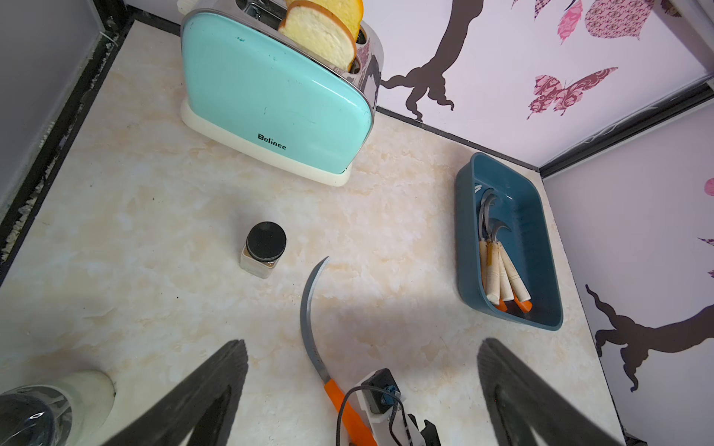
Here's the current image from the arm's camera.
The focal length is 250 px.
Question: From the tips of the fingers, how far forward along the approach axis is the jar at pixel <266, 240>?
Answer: ~17.5 cm

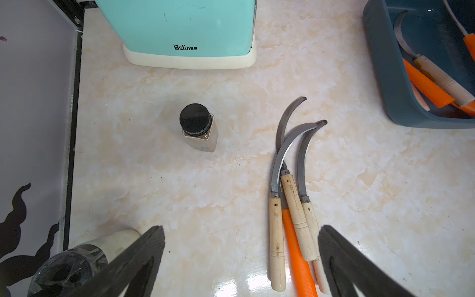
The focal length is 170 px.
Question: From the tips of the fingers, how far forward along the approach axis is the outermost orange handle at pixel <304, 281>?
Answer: ~7.5 cm

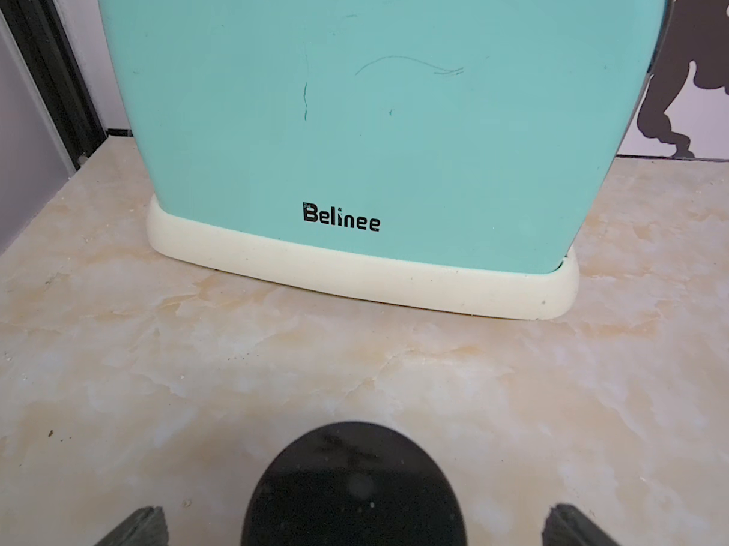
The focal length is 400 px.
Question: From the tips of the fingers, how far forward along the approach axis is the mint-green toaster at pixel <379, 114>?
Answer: ~12.7 cm

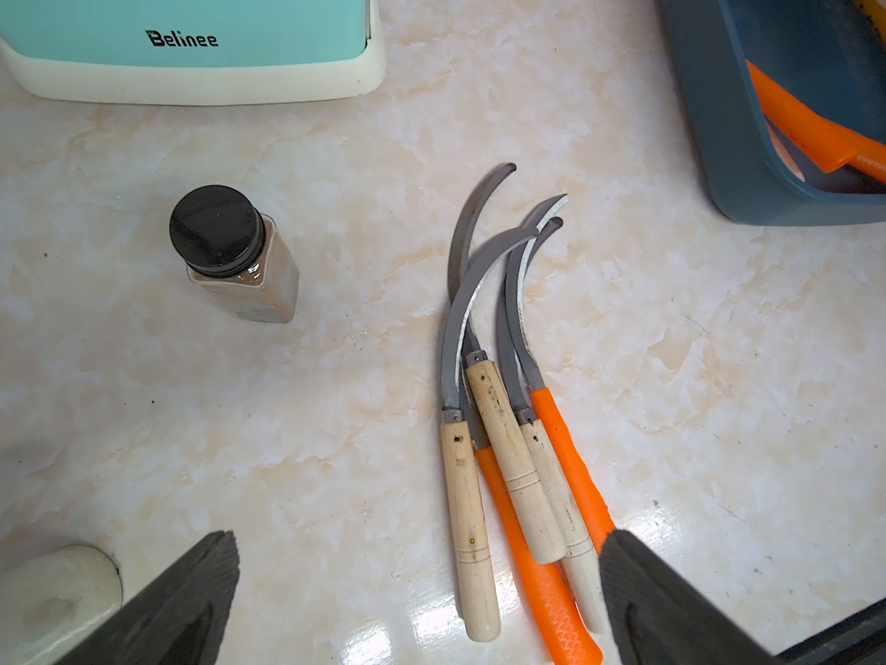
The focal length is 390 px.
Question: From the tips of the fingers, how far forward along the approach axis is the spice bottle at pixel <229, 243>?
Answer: ~12.8 cm

